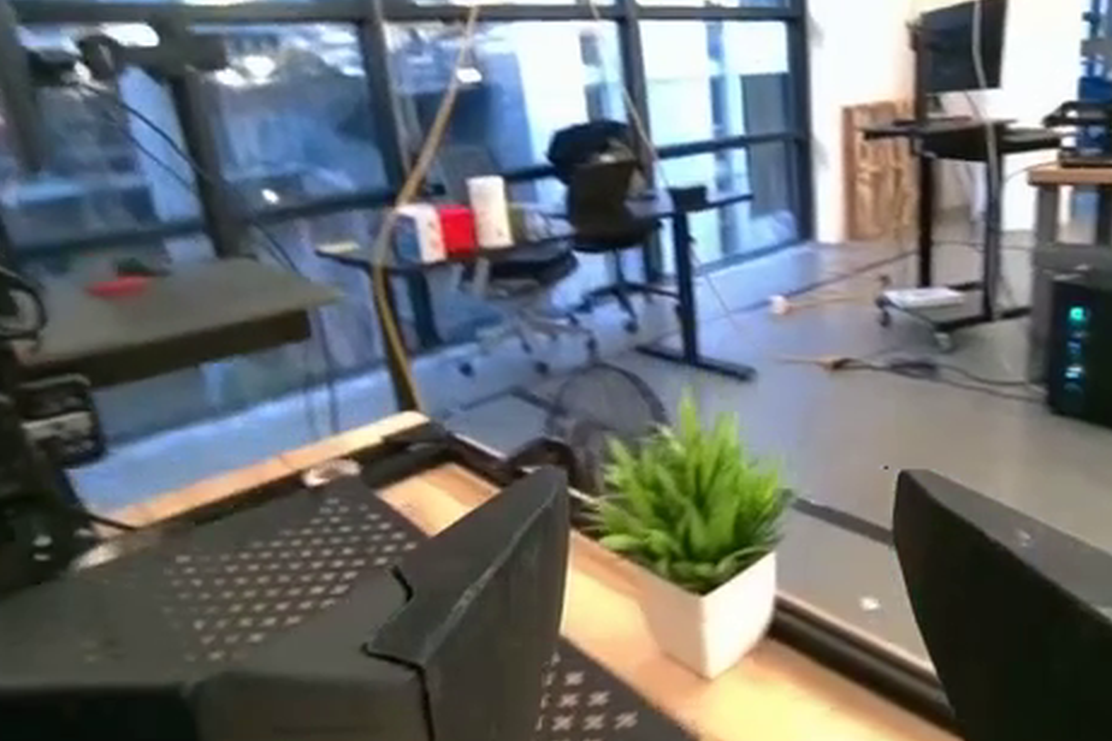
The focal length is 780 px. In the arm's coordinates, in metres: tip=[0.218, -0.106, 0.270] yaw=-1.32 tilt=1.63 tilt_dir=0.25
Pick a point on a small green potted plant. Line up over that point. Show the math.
Small green potted plant: at (694, 508)
Where the gripper would land: below the picture
Error right in the picture ~ -0.016 m
Error up in the picture ~ 0.307 m
Picture right, in the arm's axes = (cos(yaw), sin(yaw)) = (cos(-1.32), sin(-1.32)) = (0.248, -0.969)
Picture up, in the arm's axes = (-sin(yaw), cos(yaw)) = (0.969, 0.248)
Move = error right * picture right + error up * picture up = -0.016 * (0.248, -0.969) + 0.307 * (0.969, 0.248) = (0.294, 0.092) m
Target = tip + move = (0.218, -0.106) + (0.294, 0.092) = (0.512, -0.014) m
Distance to move = sqrt(0.294**2 + 0.092**2) = 0.308 m
Lined up to begin with (within 0.02 m)? 0.308 >= 0.02, so no
